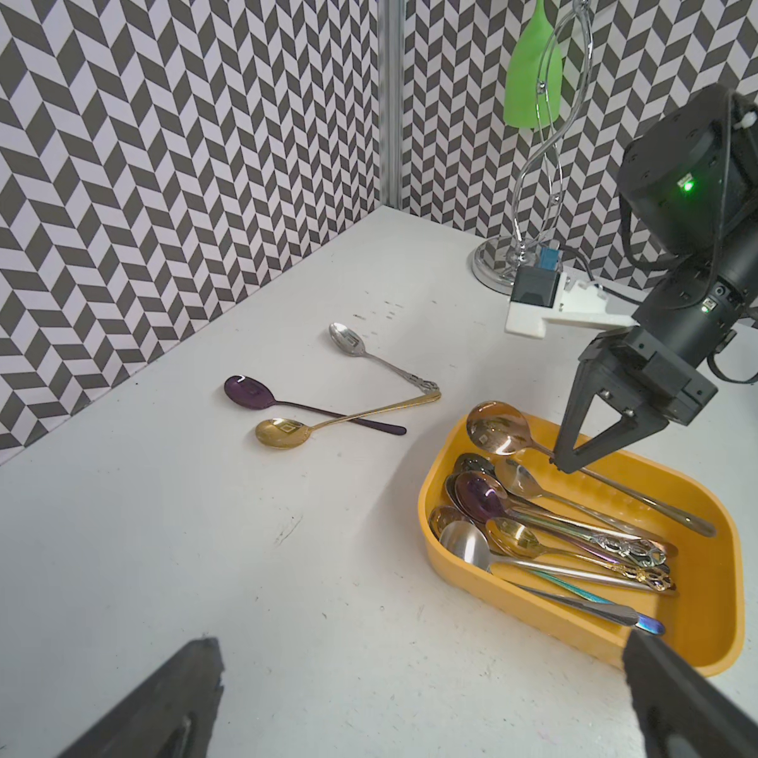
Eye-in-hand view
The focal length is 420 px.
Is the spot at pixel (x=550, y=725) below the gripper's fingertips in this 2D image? Yes.
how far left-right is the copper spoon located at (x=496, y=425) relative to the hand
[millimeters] That's 101 millimeters to the right.
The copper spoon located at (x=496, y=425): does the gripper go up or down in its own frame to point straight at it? Move down.
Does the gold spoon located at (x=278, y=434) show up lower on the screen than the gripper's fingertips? No.
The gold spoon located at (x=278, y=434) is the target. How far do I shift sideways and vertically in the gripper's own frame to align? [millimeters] The in-plane displacement from the gripper axis to the gold spoon located at (x=278, y=434) amounts to 118 millimeters to the left and 144 millimeters down.
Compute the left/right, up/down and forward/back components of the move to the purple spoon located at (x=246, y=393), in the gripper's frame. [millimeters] It's 166 millimeters to the left, 125 millimeters down and 375 millimeters forward in the gripper's frame.
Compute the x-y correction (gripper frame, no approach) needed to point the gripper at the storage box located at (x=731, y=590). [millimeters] To line the gripper up with the storage box located at (x=731, y=590) in its own frame, it should move 246 millimeters to the right and 166 millimeters down.
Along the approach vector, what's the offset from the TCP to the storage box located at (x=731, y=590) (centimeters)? Around 15.4 centimeters forward.
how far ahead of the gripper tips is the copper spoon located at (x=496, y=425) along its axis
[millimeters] 293 millimeters along the approach axis.
